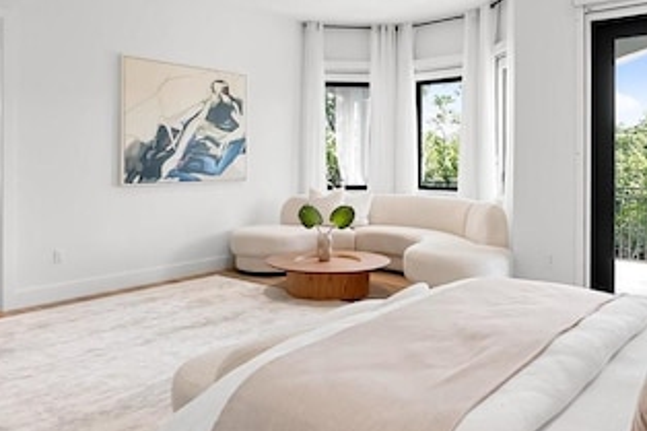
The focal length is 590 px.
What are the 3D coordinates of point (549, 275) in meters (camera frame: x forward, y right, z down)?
(4.34, 1.68, 0.43)

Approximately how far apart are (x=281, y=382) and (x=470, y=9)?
5486 mm

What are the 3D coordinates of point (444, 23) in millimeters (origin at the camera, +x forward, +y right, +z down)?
(6575, 1404, -2228)

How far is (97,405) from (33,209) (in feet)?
8.12

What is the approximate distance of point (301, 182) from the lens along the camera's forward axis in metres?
7.07

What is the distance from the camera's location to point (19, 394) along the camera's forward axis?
3145mm

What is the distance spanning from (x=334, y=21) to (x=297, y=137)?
1.46 m

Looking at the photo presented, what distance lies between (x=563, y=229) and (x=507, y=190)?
3.48 ft

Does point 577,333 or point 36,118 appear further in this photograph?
point 36,118

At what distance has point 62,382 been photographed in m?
3.29

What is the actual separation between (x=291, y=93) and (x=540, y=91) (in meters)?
3.33

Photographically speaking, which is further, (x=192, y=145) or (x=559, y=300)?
(x=192, y=145)

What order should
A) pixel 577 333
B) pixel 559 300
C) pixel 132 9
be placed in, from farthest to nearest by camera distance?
1. pixel 132 9
2. pixel 559 300
3. pixel 577 333

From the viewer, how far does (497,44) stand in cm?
587

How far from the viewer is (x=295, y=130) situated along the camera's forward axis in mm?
7019

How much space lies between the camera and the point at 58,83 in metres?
4.96

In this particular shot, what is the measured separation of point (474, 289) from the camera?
2.65m

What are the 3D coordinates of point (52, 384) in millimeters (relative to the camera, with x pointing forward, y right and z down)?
(3269, -1405, 864)

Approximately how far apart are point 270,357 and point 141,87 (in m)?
4.28

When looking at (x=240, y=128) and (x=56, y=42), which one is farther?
(x=240, y=128)

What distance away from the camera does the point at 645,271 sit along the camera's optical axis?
4052mm

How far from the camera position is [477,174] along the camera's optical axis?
20.4 ft

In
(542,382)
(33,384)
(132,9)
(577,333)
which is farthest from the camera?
(132,9)
